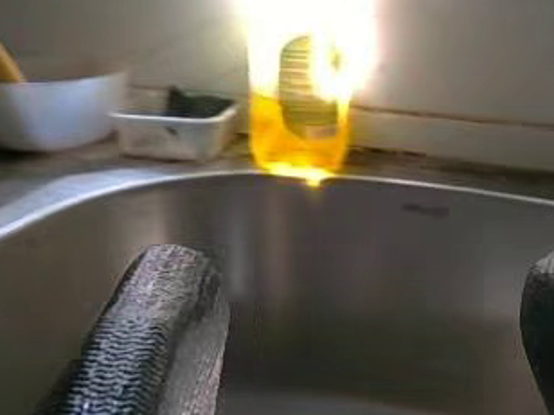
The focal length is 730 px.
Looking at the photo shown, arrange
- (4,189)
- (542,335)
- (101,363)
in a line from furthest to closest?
(4,189) → (542,335) → (101,363)

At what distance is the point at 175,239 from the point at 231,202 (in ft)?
0.15

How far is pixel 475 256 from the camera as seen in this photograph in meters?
0.48

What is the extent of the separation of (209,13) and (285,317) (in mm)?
244

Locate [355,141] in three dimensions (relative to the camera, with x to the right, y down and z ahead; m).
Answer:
(0.061, -0.051, 0.560)

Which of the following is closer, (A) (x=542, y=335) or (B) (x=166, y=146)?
(A) (x=542, y=335)

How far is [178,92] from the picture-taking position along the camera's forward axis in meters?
0.59

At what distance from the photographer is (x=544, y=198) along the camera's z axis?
469 mm

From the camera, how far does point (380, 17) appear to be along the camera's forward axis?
0.53 meters

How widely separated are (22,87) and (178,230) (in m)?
0.15

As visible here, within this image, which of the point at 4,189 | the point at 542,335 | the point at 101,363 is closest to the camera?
the point at 101,363

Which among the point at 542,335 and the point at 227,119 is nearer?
the point at 542,335

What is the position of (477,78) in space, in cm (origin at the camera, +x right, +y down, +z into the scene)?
(14.3, -9.2, 51.3)

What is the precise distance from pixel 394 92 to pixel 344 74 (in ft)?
0.19

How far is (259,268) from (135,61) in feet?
0.71

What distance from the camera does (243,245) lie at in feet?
1.69

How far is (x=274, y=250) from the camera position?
0.52 meters

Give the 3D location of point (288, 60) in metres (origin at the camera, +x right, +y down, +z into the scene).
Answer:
(0.008, -0.098, 0.485)

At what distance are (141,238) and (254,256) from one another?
81 mm

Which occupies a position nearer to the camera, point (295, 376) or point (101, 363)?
point (101, 363)

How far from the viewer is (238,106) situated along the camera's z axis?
22.99 inches

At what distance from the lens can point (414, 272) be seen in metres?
0.50

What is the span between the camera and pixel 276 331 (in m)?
0.53
